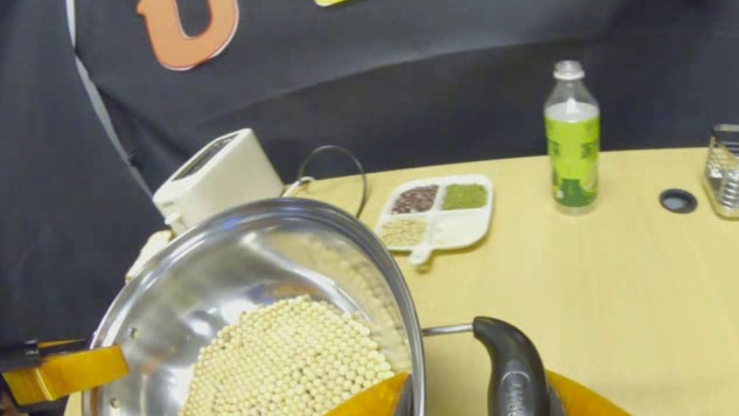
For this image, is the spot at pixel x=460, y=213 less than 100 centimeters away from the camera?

Yes

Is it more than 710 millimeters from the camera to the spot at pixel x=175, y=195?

No

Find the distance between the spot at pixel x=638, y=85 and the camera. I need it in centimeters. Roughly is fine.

It's roughly 52 centimeters from the lens.

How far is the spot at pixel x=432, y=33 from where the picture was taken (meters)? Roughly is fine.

Looks like 0.61 meters.

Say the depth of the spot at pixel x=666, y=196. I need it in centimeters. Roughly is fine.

It's roughly 39 centimeters from the lens.

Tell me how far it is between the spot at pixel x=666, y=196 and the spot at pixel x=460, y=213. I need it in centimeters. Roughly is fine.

Just about 29 centimeters.

